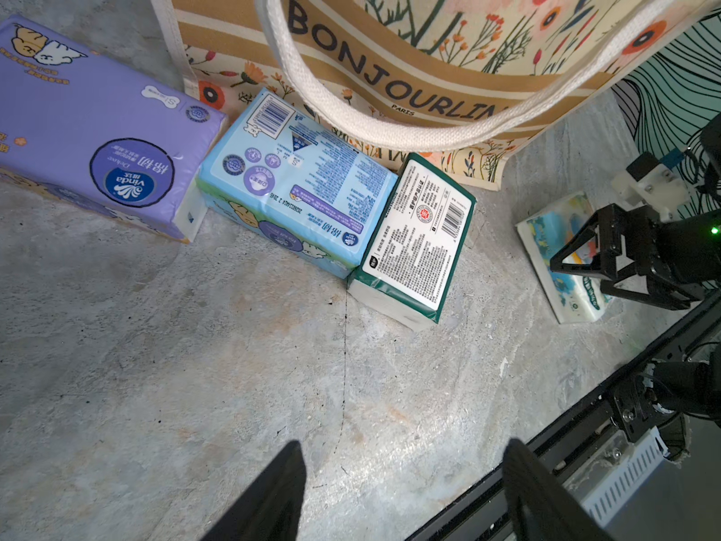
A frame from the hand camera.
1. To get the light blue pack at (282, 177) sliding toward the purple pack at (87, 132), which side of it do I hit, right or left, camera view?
right
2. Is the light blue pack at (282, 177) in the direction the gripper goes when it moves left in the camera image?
yes
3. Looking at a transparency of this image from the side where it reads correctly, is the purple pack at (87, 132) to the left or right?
left
